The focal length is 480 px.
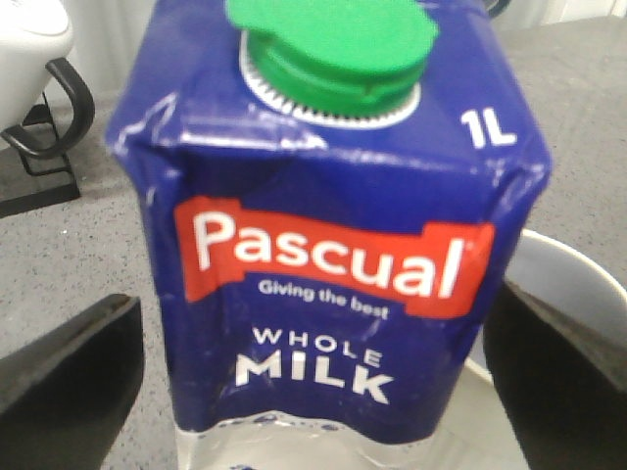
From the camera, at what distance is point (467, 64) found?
2.79 inches

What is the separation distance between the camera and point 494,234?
6.9 centimetres

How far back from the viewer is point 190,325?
0.084m

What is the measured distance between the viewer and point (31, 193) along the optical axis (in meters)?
0.335

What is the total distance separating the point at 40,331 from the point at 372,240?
0.847 feet

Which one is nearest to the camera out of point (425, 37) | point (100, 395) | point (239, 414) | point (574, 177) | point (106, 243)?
point (425, 37)

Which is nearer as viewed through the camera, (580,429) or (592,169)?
(580,429)

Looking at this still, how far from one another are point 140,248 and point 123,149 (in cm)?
27.3

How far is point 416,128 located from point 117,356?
2.58 inches

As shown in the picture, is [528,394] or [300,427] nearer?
[528,394]

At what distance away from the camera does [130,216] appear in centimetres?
34.1

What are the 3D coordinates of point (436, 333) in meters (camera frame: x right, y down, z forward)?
(0.021, 0.020, 0.082)

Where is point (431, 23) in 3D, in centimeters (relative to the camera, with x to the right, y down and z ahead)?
(1.5, -2.5, 6.3)

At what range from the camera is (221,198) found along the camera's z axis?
2.69 inches

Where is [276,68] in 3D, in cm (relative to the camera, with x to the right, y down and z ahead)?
(-0.5, -1.9, 6.3)

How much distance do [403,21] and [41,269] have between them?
30.3cm

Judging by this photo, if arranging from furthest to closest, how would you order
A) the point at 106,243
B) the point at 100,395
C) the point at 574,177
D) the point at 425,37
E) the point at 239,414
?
the point at 574,177 → the point at 106,243 → the point at 239,414 → the point at 100,395 → the point at 425,37

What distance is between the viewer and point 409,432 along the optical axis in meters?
0.103

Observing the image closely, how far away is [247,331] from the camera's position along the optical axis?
8.7 centimetres

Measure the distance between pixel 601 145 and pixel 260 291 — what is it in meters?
0.476

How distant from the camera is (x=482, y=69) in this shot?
71mm

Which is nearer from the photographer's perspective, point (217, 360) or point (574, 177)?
point (217, 360)

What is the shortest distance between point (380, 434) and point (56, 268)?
0.262m
